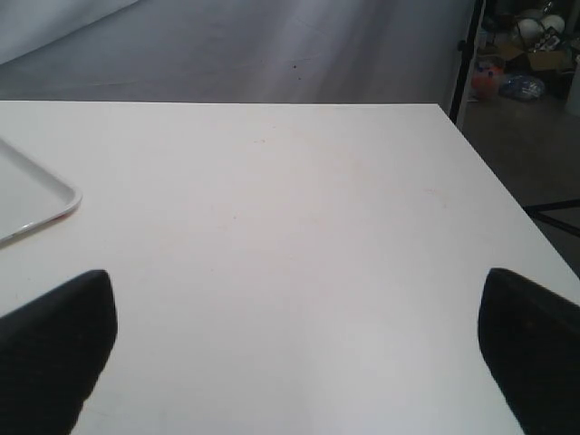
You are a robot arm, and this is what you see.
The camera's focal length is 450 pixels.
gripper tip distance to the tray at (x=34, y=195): 43.8 cm.
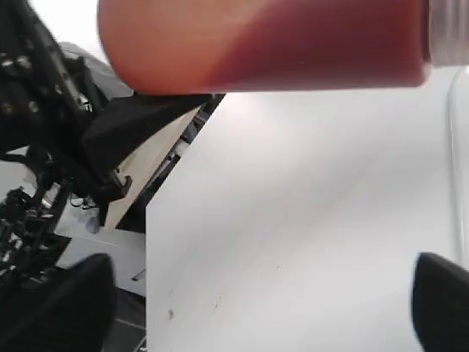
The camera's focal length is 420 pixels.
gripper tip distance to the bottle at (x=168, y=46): 10.0 cm.
